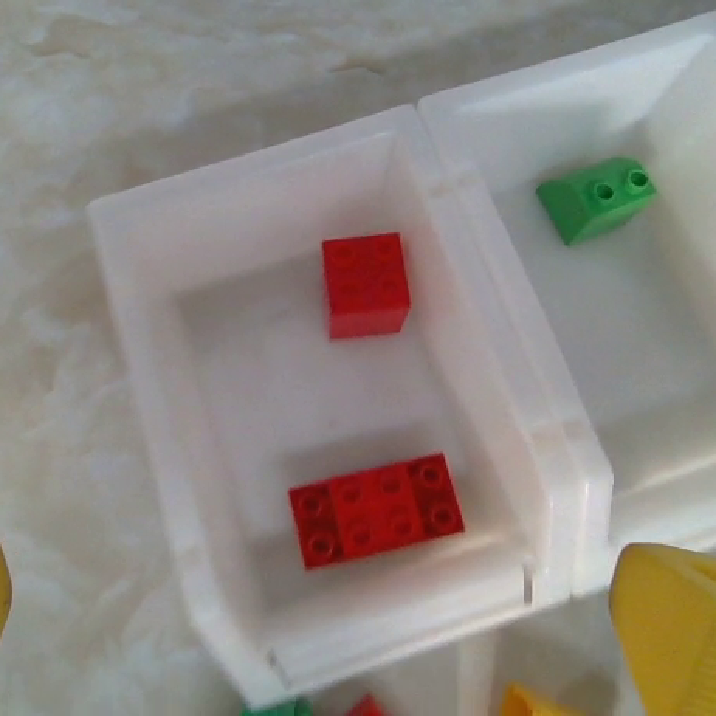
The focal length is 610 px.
<question>Vertically, in the gripper's view, how far is the green lego at 586,203 from the jaws' center line, in centimeters? Leave out the unit. Use signs: + is down.</question>
<answer>-1.5</answer>
<question>how far forward must the claw go to be level with the green lego at 586,203
Report lengths in centimeters. Leave out the unit.</question>
<answer>18.8</answer>
<question>Left or right of the gripper: the green lego at 586,203?</question>
<answer>right</answer>
